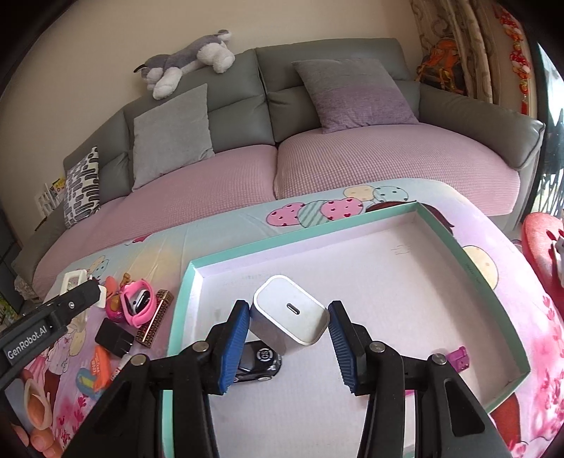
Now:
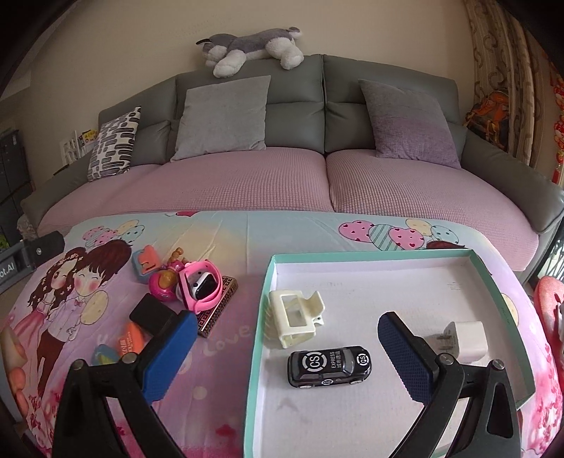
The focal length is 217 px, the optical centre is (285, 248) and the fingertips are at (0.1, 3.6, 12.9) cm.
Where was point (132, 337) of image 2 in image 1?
[98, 356]
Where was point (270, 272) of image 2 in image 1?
[189, 278]
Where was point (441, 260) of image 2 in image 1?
[382, 223]
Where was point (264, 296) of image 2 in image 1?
[181, 302]
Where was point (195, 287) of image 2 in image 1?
[134, 305]
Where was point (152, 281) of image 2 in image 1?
[107, 307]
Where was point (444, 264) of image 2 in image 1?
[386, 226]
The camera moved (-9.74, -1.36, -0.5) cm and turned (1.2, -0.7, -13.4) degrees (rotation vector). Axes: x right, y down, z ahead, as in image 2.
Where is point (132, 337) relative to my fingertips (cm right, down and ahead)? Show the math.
Same point in image 1: (98, 356)
Lens distortion: too large to triangulate
Depth by eye ≈ 18.0 cm
Right of the camera ≈ -17.0 cm
Down from the camera ≈ 9.7 cm
From the fingertips = (right, down, depth) - fingertips = (-17.0, 9.7, 18.0) - (0.1, 3.6, 12.9) = (-17.1, 6.1, 5.1) cm
Between the fingers? no
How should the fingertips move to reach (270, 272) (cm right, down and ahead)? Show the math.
Same point in image 1: (189, 278)
Lens distortion: too large to triangulate
Depth by eye ≈ 24.0 cm
Right of the camera = (x - centre x) · depth / focal length = (270 - 285) · 24.0 / 217 = -1.7 cm
Down from the camera = (y - centre y) · depth / focal length = (272 - 248) · 24.0 / 217 = 2.7 cm
From the fingertips = (right, down, depth) - fingertips = (-1.7, 2.7, 24.0) - (0.1, 3.6, 12.9) = (-1.8, -0.9, 11.1) cm
Between the fingers? no
